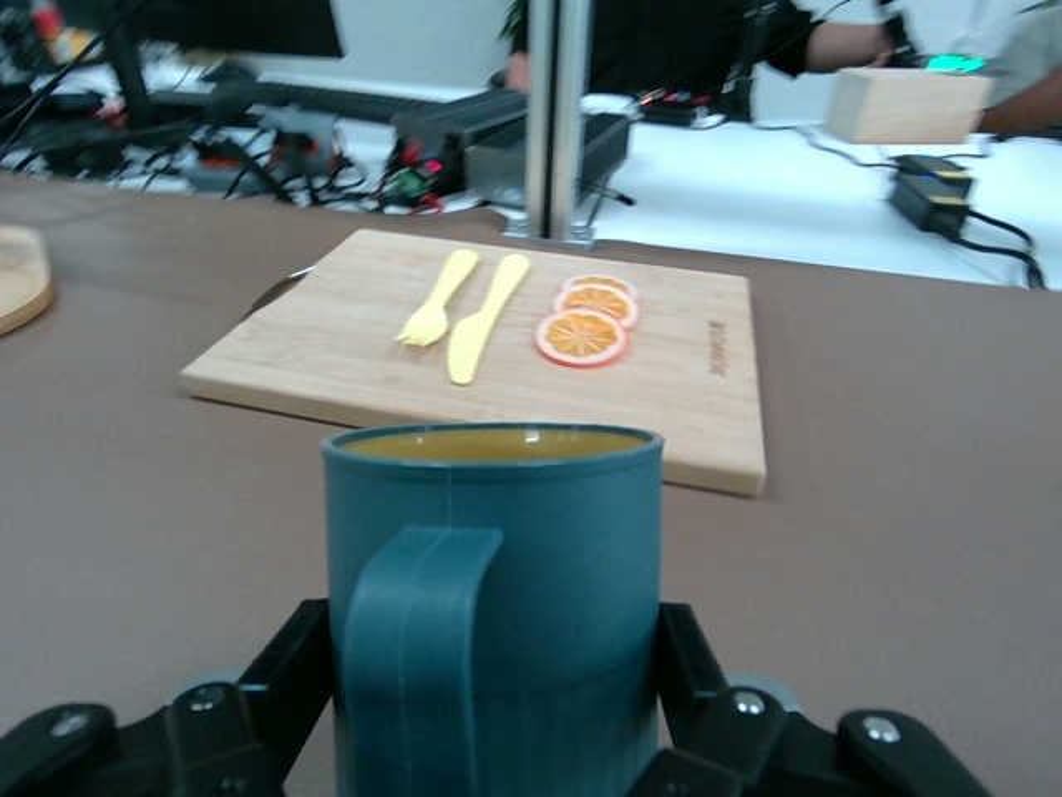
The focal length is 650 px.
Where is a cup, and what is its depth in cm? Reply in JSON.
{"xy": [495, 547], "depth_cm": 10.6}
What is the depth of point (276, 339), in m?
0.402
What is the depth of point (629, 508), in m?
0.120
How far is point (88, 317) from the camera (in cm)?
44.9
